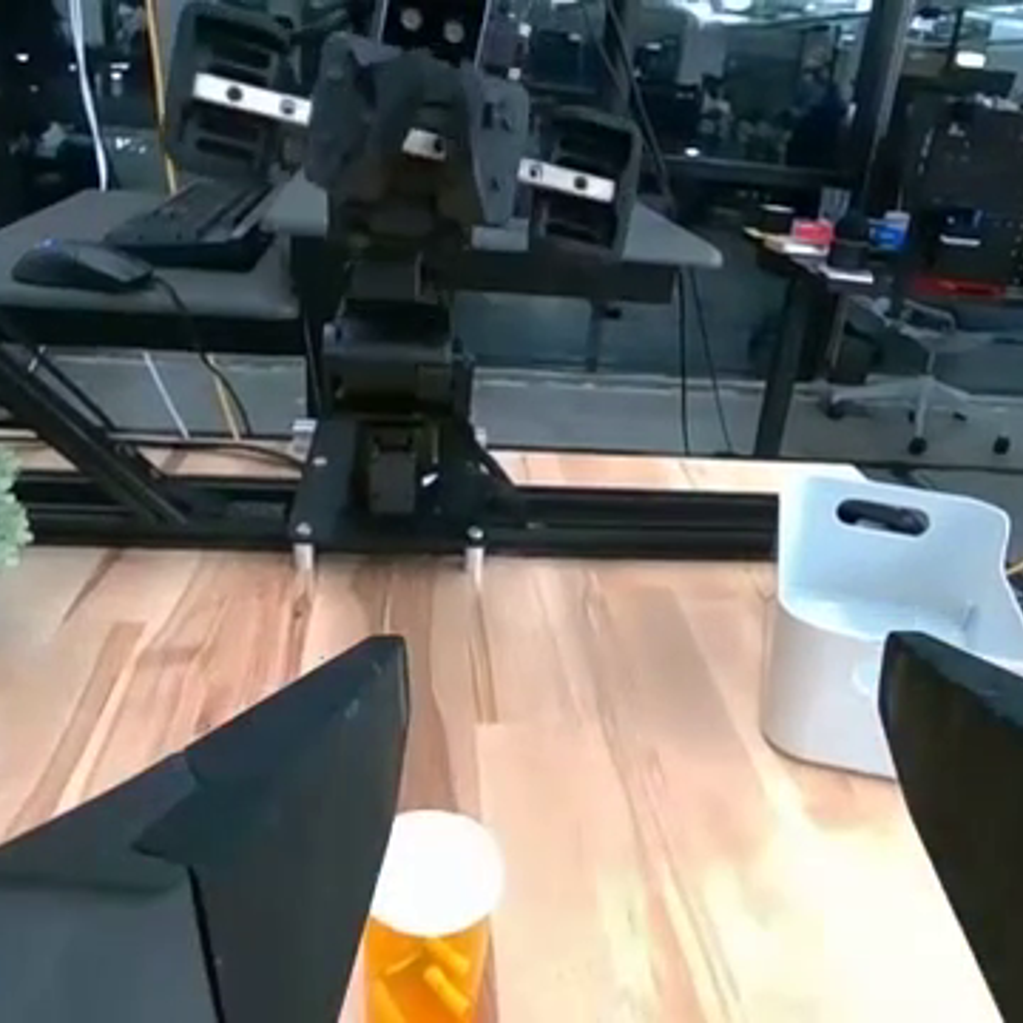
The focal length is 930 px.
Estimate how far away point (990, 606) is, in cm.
54.5
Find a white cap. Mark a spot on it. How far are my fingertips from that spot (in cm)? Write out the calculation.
Where the fingertips would meet: at (664, 671), depth ≈ 10.9 cm
White cap: at (441, 868), depth ≈ 29.2 cm
Forward = object depth - fingertip depth = 29.2 - 10.9 = 18.3 cm
Right of the fingertips ≈ -5.3 cm
Down from the fingertips ≈ 9.4 cm
Total distance = sqrt(forward^2 + right^2 + down^2) = sqrt(18.3^2 + (-5.3)^2 + 9.4^2) = 21.2 cm
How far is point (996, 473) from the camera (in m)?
3.453
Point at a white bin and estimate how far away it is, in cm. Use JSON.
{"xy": [876, 581], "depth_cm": 59.3}
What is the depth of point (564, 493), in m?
0.681
